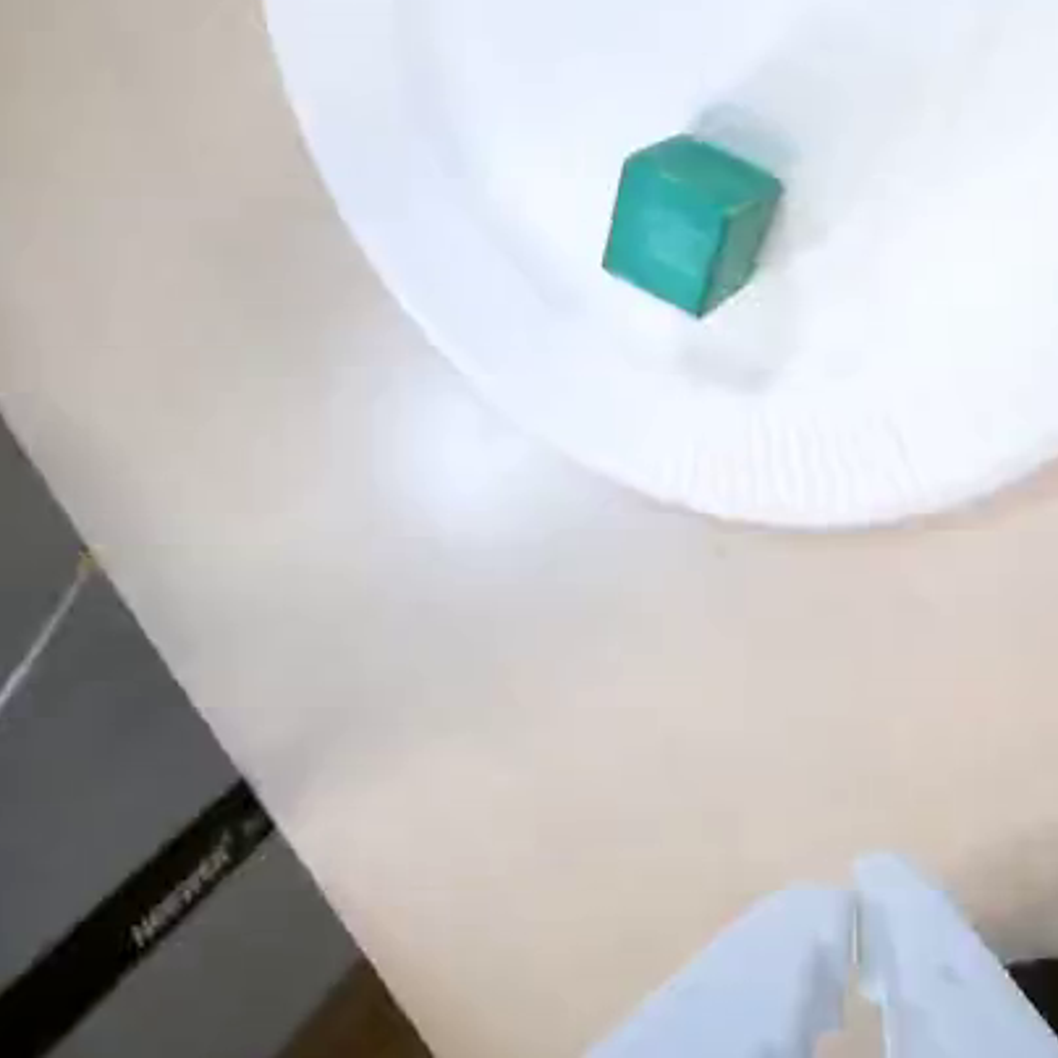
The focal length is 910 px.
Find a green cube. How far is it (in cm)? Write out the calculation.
Pixel: (692, 208)
Edge pixels: (654, 294), (719, 151)
Apparent size = √((719 - 654)² + (294 - 151)²) = 157 px
Real size ≈ 2.9 cm
Depth = focal length × real size / apparent size = 910 × 2.9 / 157 = 16.8 cm
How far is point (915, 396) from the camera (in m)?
0.176
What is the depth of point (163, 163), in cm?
24.0
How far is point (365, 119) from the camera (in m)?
0.200
